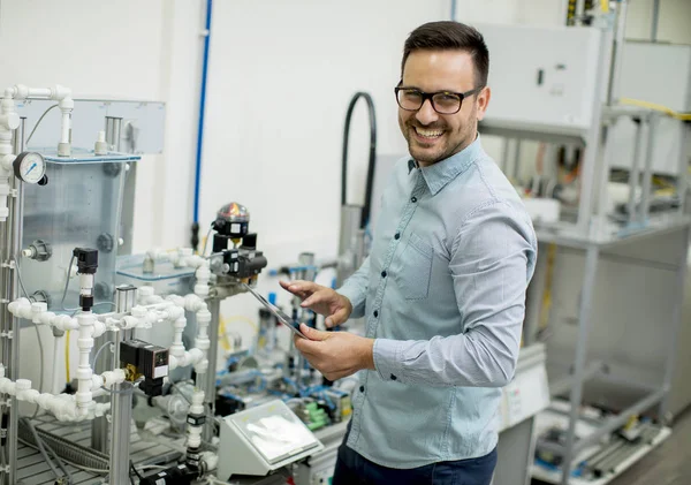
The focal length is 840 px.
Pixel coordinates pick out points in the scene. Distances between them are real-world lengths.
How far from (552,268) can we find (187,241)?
8.66ft

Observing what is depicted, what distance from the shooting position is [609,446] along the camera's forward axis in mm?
4297

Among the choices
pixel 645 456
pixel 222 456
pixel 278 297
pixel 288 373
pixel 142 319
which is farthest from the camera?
pixel 645 456

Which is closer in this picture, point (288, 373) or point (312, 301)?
point (312, 301)

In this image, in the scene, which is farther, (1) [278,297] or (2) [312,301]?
(1) [278,297]

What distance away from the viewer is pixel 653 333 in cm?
474

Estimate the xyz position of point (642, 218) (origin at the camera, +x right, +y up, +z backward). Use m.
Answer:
(1.42, 0.12, -4.03)

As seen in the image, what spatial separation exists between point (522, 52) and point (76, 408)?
273cm

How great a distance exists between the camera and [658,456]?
433cm

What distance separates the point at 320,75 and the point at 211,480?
6.32 feet

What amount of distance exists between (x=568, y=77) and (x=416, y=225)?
2.07 m

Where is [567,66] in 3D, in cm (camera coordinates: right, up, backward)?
(95, 75, -359)

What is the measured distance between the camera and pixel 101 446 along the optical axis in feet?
6.95

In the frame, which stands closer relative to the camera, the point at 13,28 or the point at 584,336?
the point at 13,28

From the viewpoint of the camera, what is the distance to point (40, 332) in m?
2.39

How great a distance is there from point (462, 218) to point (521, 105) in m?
2.20

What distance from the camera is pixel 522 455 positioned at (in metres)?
3.34

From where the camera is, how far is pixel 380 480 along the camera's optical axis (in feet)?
6.10

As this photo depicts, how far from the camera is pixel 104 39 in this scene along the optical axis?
8.39ft

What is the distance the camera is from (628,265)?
4.77 meters

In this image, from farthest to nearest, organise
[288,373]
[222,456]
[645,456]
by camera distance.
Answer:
[645,456], [288,373], [222,456]

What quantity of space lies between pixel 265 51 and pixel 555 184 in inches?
84.1

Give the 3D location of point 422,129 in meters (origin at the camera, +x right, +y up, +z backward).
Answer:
(0.16, 0.23, -1.72)
